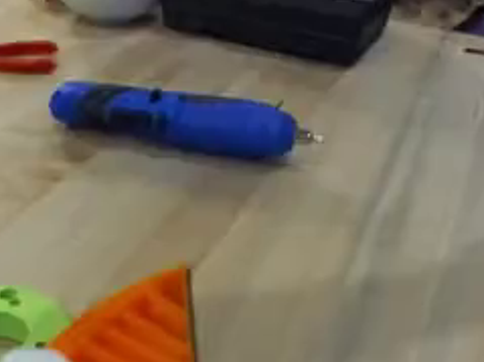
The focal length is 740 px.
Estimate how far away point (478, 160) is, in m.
0.631
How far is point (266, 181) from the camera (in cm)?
58.1
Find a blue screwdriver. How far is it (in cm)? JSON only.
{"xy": [201, 122], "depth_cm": 58.7}
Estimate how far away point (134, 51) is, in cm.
79.8
